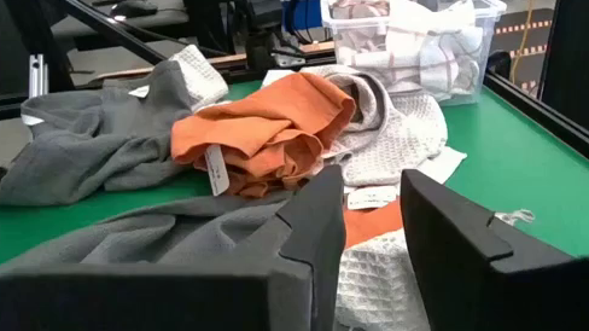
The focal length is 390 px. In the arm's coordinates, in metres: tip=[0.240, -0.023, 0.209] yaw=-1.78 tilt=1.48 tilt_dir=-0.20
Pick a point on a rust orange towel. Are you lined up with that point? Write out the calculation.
Rust orange towel: pixel (274, 129)
Going straight down, the gripper lands: below the picture
Offset right in the picture ≈ -0.087 m
Offset up in the picture ≈ 0.278 m
Picture right, in the arm's axes = (cos(yaw), sin(yaw)) = (cos(-1.78), sin(-1.78)) = (-0.208, -0.978)
Picture up, in the arm's axes = (-sin(yaw), cos(yaw)) = (0.978, -0.208)
Move = offset right * picture right + offset up * picture up = -0.087 * (-0.208, -0.978) + 0.278 * (0.978, -0.208) = (0.290, 0.027) m
New position = tip + move = (0.240, -0.023) + (0.290, 0.027) = (0.530, 0.004) m
Distance to move = sqrt(0.290^2 + 0.027^2) = 0.291 m
Lined up (within 0.02 m)? 0.291 >= 0.02, so no
